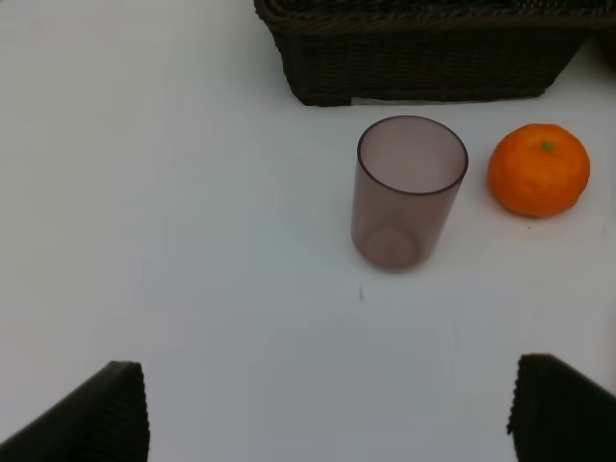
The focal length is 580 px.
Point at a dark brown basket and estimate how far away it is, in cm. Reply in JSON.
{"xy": [423, 67], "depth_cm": 49.1}
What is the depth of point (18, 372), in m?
0.39
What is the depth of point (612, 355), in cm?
39.3
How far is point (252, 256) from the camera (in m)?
0.44
